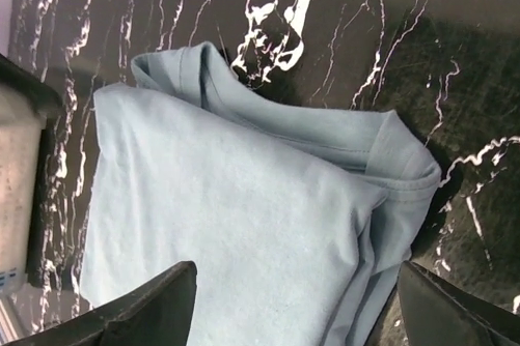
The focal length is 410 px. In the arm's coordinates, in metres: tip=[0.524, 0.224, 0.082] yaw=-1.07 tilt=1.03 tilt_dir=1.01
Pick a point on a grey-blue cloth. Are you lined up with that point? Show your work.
Grey-blue cloth: at (295, 206)
Going straight down, the gripper lands at: (354, 258)
Offset right in the picture ≈ -0.032 m
Offset up in the picture ≈ 0.023 m
Picture right, in the arm's axes = (cos(yaw), sin(yaw)) = (cos(-1.07), sin(-1.07)) = (0.480, -0.877)
Picture up, in the arm's axes = (-sin(yaw), cos(yaw)) = (0.877, 0.480)
Move = offset right × picture right + offset up × picture up = -0.032 × (0.480, -0.877) + 0.023 × (0.877, 0.480) = (0.005, 0.039) m
Goal = tip + move = (0.524, 0.224) + (0.005, 0.039) = (0.529, 0.263) m
Distance to move = √(0.005² + 0.039²) = 0.039 m
Lined up (within 0.02 m)? 0.039 ≥ 0.02, so no
